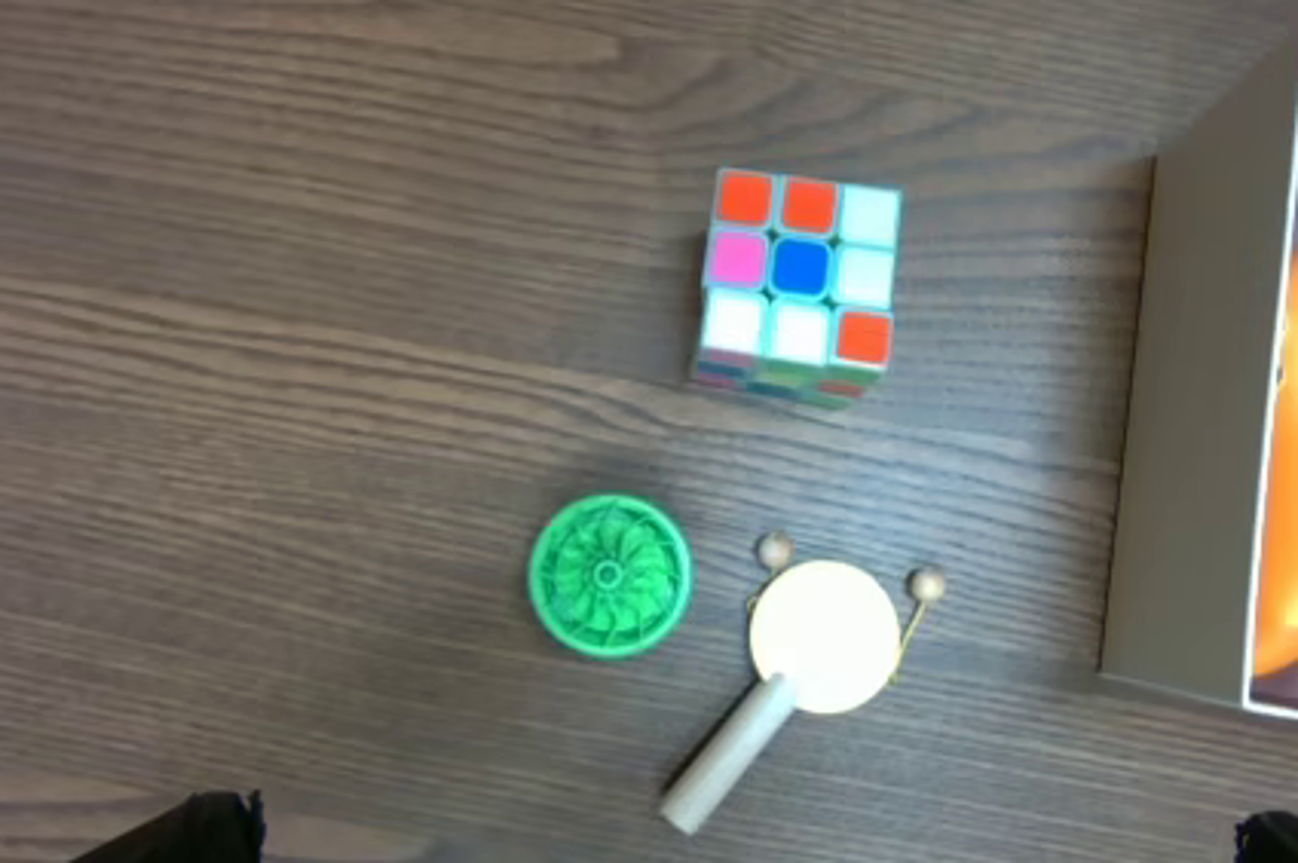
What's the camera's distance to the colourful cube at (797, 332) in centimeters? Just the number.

29.1

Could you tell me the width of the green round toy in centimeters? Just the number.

5.2

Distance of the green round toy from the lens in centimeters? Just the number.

31.6

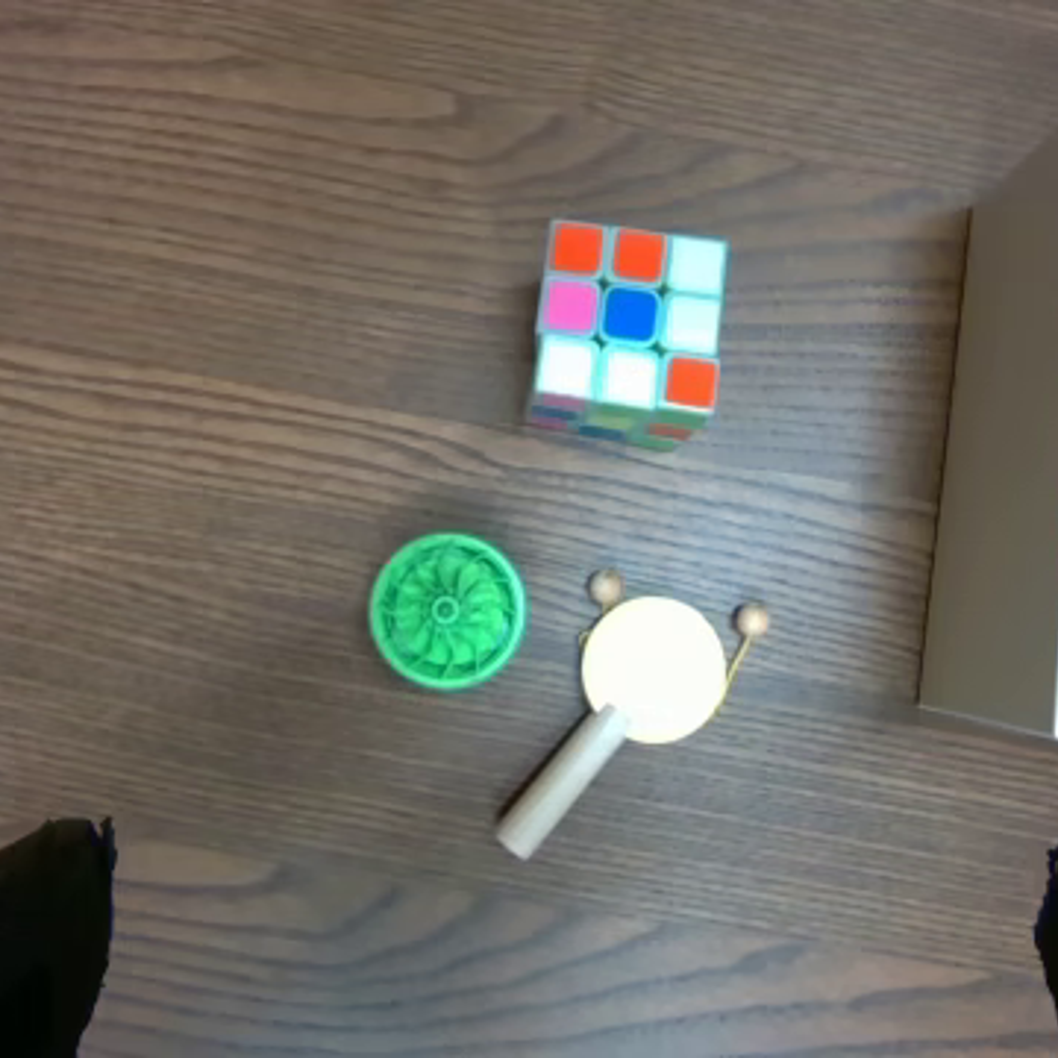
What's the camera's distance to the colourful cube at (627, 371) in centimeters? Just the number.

29.1

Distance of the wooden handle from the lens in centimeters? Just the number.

32.3

